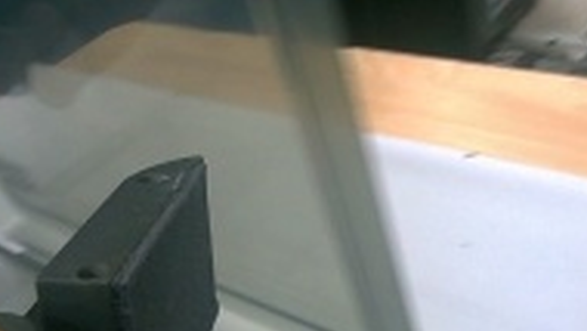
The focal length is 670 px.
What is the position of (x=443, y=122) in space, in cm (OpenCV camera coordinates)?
(8.1, -2.3, 35.8)

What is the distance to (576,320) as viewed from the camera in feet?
0.686

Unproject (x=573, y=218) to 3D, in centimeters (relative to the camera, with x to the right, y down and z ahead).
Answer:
(10.6, 2.0, 24.5)

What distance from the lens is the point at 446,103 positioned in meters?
0.369

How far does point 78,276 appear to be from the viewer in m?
0.076

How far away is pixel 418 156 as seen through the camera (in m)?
0.303

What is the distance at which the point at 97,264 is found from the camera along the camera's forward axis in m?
0.077

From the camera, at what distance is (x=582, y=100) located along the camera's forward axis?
1.105 feet

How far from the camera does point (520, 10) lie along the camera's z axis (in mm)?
1800

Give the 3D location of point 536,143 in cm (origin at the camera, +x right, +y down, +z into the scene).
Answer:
(11.9, -1.1, 32.0)

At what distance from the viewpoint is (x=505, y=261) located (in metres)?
0.239

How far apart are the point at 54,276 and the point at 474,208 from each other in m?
0.215

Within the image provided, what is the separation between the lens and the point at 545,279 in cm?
22.7
